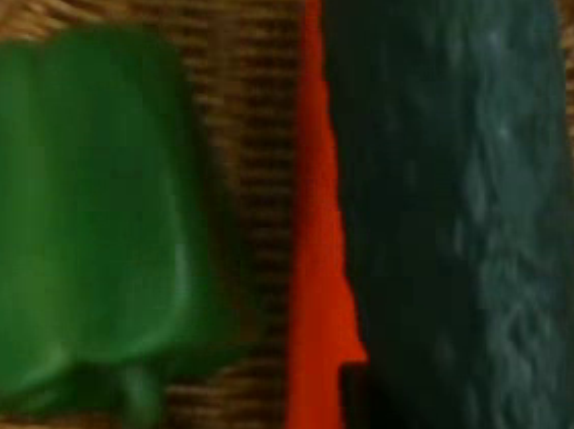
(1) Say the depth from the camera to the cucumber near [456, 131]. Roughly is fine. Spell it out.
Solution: fourteen centimetres
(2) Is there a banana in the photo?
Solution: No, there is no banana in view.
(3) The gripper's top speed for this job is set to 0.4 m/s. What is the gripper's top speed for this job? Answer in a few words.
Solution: 0.4 m/s
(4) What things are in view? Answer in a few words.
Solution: A bell pepper, a cucumber, a red-orange object and a woven surface.
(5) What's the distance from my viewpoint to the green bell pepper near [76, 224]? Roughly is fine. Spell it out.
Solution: twenty-seven centimetres
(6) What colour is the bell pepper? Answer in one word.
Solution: Green
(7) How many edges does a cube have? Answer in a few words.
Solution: Twelve edges
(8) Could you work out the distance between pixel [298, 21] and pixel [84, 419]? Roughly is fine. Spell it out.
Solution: eleven centimetres
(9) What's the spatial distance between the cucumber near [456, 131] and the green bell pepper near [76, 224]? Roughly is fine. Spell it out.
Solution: fourteen centimetres
